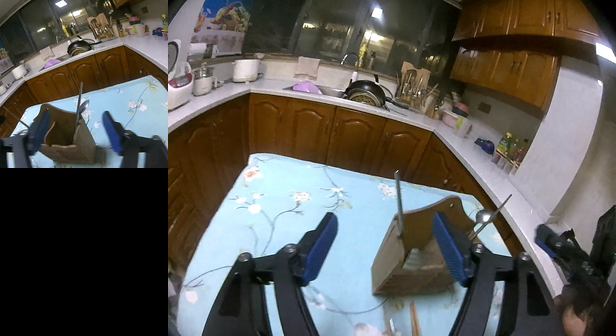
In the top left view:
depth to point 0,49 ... 1.62 metres
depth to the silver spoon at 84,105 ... 0.21 metres
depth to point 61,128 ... 0.24 metres
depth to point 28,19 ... 1.55 metres
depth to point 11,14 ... 1.42 metres
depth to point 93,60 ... 1.17 metres
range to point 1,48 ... 1.63 metres
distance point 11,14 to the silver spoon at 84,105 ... 2.47 metres
